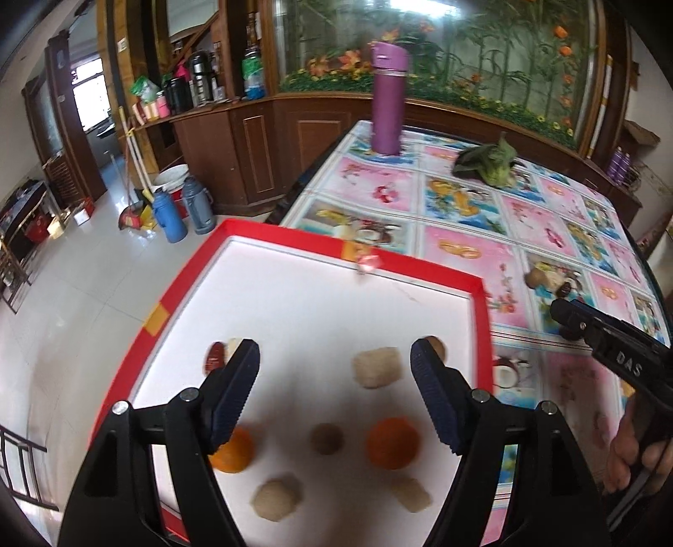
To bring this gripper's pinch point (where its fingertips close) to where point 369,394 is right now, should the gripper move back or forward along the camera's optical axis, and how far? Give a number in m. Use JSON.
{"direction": "forward", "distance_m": 0.037}

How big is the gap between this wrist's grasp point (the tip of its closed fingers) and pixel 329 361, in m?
0.060

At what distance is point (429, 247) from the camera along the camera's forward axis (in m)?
0.279

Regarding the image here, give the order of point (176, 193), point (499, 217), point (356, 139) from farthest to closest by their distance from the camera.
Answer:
point (176, 193)
point (356, 139)
point (499, 217)

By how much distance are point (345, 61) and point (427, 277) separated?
123.9cm

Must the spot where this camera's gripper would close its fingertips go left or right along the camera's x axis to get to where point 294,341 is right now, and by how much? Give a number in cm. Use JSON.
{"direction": "left", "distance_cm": 3.0}

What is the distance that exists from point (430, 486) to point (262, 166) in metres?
1.545

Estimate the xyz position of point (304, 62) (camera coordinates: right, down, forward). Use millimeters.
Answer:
(-150, -1096, 979)

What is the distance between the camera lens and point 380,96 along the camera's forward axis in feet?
1.214

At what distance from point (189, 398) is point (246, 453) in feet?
0.267

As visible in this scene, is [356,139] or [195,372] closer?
[195,372]

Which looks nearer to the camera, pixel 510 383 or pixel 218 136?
pixel 510 383

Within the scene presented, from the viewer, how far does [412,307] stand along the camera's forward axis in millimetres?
220

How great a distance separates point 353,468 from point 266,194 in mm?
1568

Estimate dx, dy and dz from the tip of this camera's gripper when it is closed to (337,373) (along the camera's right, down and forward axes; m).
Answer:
(0.003, 0.034, 0.047)

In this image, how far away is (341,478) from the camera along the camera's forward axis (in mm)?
127

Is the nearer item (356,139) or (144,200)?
(356,139)

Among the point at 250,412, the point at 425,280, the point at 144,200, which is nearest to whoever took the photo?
the point at 250,412

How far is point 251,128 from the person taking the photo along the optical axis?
1166 millimetres

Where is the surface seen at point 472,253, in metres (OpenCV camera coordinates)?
(0.163, -0.028, 0.273)

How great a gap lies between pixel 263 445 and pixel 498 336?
0.216 meters

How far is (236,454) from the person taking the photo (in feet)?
0.373

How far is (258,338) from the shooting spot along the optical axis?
0.192m

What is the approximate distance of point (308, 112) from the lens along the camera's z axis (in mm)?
1124

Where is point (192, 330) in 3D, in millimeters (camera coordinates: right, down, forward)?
(-118, 44, 191)

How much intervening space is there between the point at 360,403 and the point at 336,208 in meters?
0.233

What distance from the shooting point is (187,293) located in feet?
0.677
